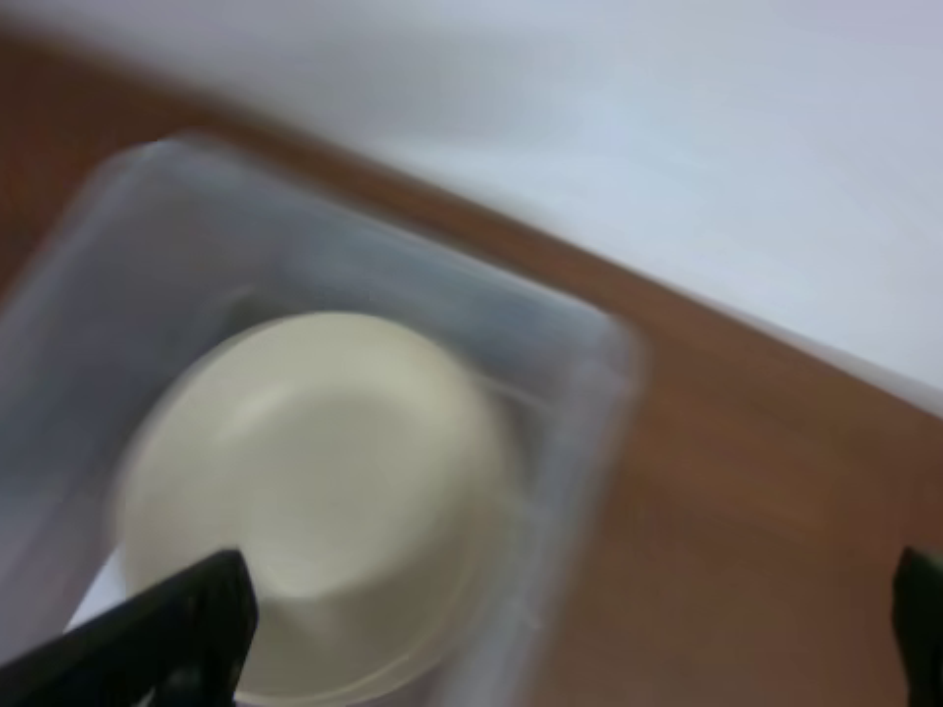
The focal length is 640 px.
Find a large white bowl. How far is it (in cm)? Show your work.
Location: (319, 454)
Opposite edges: (190, 372), (454, 635)
Size in the image = √((454 − 190)² + (635 − 372)²) = 373 px
Physical size ≈ 20.6 cm
Distance from the camera = focal length × physical size / size in the image = 640 × 20.6 / 373 = 35.3 cm
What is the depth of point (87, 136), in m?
0.46
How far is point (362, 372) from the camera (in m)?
0.39
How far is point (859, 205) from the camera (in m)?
0.37
